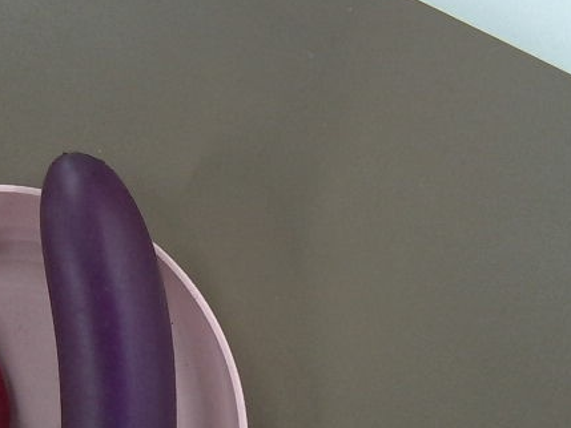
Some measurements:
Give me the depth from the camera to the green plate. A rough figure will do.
green plate not visible
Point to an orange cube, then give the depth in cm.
no orange cube visible
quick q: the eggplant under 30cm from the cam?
yes
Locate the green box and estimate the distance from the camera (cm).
green box not found
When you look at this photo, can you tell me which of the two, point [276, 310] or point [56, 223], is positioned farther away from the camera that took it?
point [276, 310]
